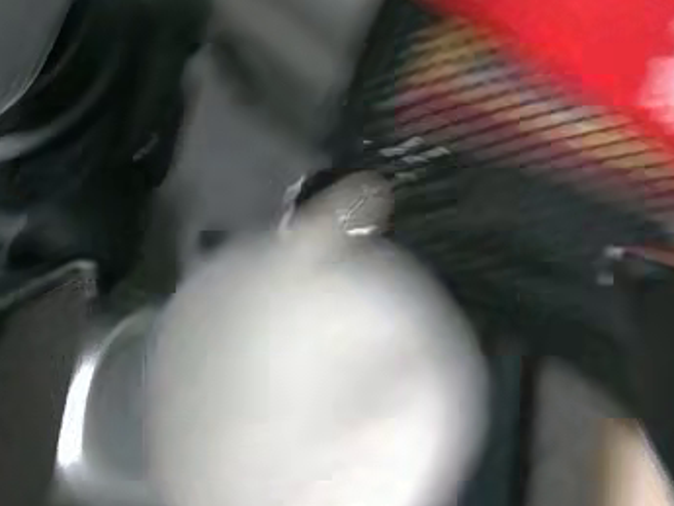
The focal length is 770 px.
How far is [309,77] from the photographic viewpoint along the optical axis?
0.431m

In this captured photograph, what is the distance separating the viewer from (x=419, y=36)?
8.98 inches

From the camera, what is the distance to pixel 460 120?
223mm

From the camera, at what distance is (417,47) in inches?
8.96

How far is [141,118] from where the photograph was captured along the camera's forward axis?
0.999 feet

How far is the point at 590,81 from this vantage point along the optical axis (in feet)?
0.732

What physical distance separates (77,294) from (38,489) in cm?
2.6

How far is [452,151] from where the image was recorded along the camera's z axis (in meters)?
0.221

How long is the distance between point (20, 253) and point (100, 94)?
6.9 cm

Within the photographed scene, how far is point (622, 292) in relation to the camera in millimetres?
106

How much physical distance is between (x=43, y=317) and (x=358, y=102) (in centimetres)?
15.8

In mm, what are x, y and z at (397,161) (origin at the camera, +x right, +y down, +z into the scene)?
(17, -26, 222)

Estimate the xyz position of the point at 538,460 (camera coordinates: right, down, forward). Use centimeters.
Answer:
(5.8, 6.0, 23.6)

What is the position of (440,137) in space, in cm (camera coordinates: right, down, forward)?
(2.9, -3.3, 22.2)

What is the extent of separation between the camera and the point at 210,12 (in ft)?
1.201

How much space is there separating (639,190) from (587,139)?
0.064 feet
